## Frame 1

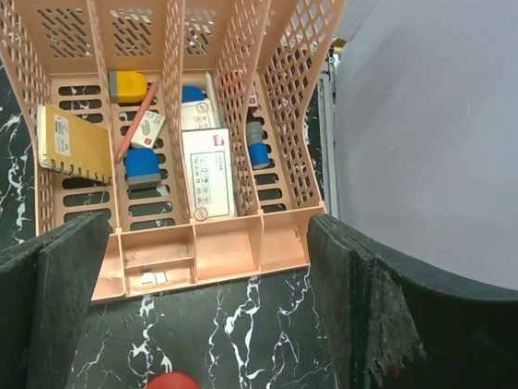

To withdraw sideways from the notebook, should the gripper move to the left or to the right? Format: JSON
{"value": "right"}
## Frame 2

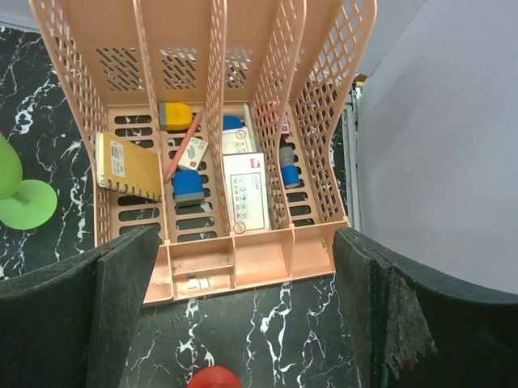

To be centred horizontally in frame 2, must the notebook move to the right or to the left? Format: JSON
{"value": "right"}
